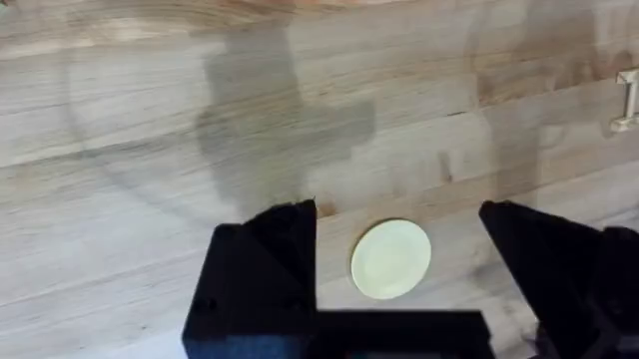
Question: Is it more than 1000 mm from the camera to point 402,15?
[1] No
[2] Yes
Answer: 1

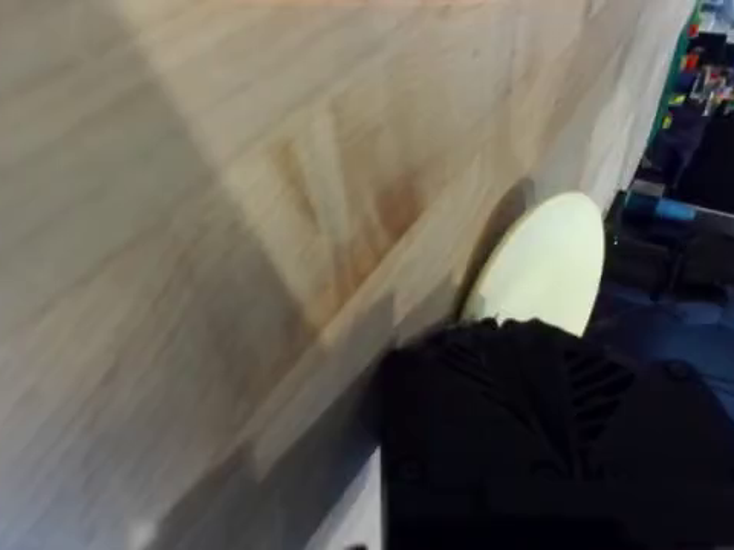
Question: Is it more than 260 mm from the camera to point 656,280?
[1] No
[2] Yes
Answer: 2

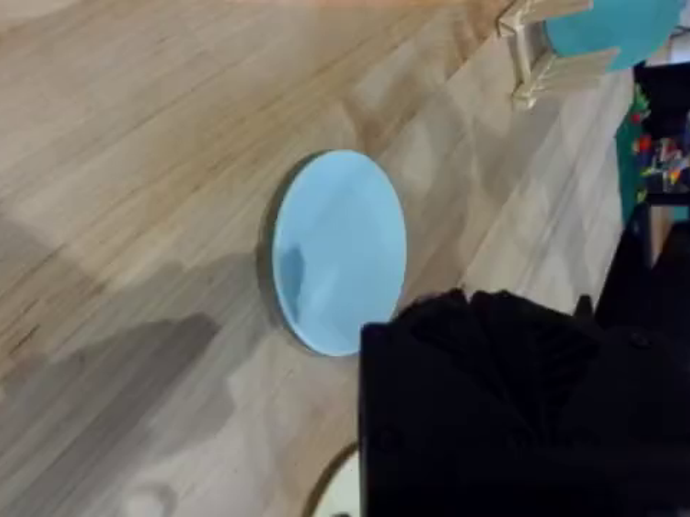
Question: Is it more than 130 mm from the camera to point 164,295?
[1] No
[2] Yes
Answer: 2

